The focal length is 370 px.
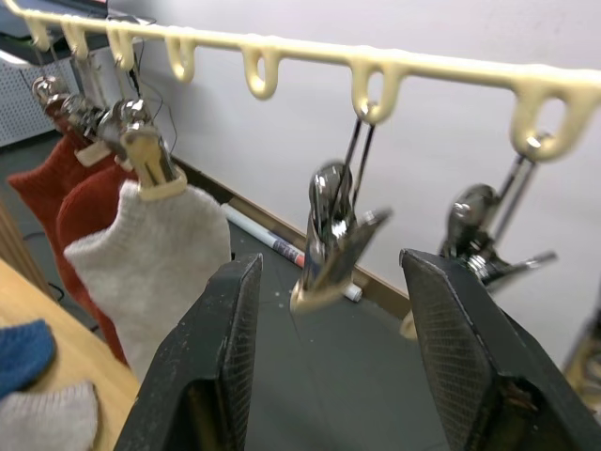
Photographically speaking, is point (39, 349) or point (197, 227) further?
point (39, 349)

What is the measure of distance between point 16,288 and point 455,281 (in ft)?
1.339

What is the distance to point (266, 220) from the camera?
4.013ft

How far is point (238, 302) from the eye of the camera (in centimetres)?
7.3

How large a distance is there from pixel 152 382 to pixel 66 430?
0.279m

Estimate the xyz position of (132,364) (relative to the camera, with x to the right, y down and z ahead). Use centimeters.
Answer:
(-11.6, 9.8, 24.8)

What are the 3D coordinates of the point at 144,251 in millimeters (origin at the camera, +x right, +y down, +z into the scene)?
(-86, 16, 200)

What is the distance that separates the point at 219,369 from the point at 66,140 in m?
0.206

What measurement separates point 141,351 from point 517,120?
0.800 ft

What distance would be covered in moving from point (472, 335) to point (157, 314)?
0.199m

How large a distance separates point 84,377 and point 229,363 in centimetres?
30.8

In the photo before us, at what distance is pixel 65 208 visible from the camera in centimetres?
19.9

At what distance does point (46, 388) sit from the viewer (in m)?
0.286

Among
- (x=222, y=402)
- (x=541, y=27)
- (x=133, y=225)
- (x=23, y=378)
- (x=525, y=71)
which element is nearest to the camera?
(x=222, y=402)

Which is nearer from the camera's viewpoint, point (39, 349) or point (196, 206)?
point (196, 206)

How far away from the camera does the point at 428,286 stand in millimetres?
86

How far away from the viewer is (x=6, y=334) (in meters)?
0.297

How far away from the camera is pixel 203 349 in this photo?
0.208 feet

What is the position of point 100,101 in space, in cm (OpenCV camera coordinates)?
(-12.0, -7.2, 21.6)

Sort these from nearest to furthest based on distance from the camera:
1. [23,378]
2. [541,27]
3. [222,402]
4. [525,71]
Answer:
[222,402], [525,71], [23,378], [541,27]

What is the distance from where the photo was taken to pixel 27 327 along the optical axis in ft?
1.003

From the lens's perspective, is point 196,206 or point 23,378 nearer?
point 196,206

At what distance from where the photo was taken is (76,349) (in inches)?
12.37
